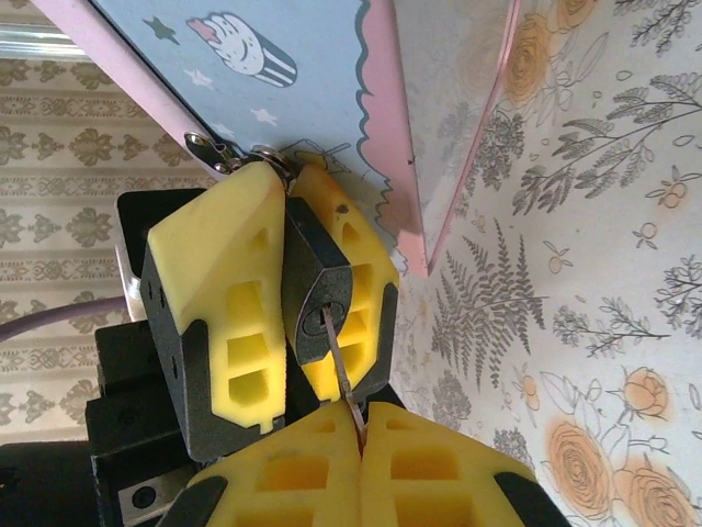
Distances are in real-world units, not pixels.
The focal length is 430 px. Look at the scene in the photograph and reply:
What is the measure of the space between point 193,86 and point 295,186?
0.033 meters

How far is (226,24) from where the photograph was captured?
0.234 feet

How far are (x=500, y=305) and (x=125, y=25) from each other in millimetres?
221

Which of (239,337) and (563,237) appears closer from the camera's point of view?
(239,337)

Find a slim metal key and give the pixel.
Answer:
(340,379)

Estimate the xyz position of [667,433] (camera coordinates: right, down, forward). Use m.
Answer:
(0.106, 0.058, 0.144)

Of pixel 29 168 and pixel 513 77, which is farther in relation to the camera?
pixel 29 168

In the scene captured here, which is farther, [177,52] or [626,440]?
[626,440]

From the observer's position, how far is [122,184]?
72.7 cm

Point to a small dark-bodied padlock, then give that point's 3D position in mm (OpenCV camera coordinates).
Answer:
(314, 275), at (-9, 3, 92)

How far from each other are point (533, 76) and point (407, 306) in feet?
0.819

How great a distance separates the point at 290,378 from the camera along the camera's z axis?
0.139m

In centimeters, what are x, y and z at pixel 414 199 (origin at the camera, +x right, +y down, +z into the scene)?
(1.5, -1.6, 10.7)

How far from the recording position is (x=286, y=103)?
0.286 feet

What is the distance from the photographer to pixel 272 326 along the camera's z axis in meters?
0.103

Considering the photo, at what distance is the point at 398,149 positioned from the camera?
0.088 meters

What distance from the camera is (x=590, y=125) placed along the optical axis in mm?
172

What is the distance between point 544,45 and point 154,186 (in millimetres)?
694

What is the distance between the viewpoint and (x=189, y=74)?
3.57 inches
